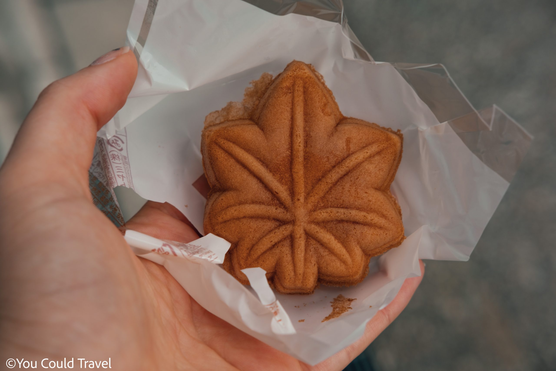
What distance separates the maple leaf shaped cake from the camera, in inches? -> 5.6 inches
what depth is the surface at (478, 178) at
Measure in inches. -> 5.5 inches
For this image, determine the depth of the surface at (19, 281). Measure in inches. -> 4.1 inches
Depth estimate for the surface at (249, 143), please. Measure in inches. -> 5.8 inches
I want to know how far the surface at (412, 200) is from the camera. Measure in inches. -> 6.2 inches
